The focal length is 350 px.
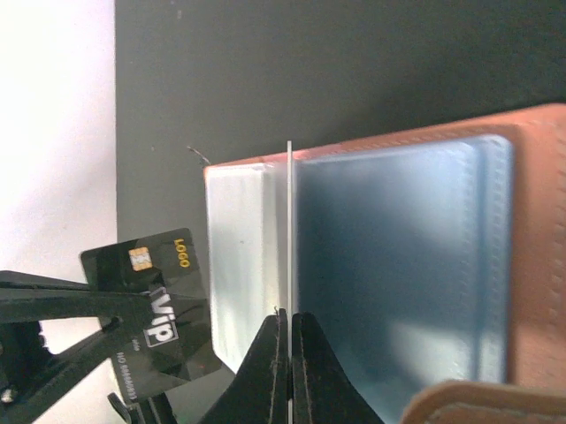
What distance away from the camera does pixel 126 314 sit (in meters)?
0.167

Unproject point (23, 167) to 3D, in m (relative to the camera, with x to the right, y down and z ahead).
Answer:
(-0.355, -0.064, 0.474)

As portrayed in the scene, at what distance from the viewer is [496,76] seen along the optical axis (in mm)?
70

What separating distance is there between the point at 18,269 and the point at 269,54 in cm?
53.8

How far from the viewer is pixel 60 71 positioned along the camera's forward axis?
1.547 ft

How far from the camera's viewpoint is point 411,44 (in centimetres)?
8.6

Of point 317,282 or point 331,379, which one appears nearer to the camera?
point 331,379

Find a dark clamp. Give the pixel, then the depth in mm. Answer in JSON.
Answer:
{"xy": [62, 296], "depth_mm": 155}

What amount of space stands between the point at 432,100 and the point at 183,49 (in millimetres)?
197

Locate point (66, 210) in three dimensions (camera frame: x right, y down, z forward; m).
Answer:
(-0.318, -0.004, 0.513)

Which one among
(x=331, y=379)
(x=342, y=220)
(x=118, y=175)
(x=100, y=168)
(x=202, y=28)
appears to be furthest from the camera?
(x=100, y=168)

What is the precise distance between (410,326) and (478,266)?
0.069ft

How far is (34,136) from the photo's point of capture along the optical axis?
47.2 centimetres

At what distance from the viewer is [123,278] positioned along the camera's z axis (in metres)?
0.171

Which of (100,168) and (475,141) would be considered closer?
(475,141)

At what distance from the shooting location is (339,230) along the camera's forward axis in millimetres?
94

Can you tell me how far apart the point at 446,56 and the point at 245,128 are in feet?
0.324

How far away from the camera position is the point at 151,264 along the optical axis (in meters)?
0.174
